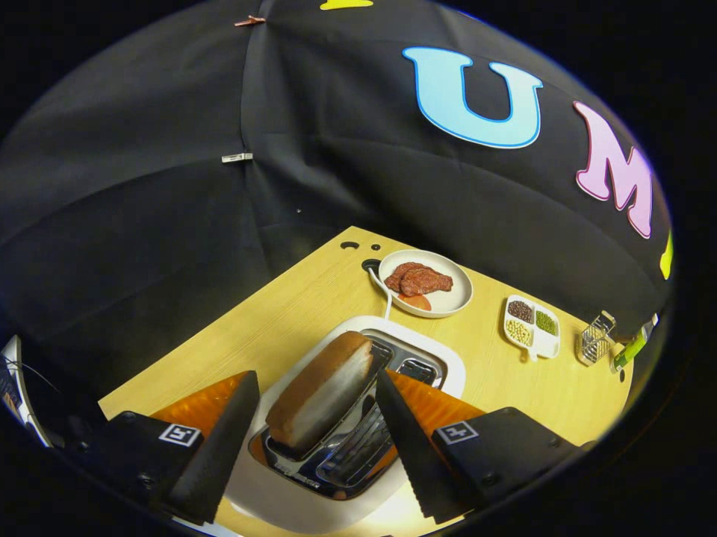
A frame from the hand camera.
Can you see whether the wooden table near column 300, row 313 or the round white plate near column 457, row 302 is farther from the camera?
I think the round white plate.
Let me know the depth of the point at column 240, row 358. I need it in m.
About 0.306 meters.
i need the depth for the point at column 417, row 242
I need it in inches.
The camera is 26.6 inches from the point at column 417, row 242.
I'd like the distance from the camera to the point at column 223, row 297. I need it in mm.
718 millimeters, roughly.
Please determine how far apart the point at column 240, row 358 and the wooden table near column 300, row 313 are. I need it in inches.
The distance is about 5.4 inches.
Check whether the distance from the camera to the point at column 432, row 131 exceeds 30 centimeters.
yes
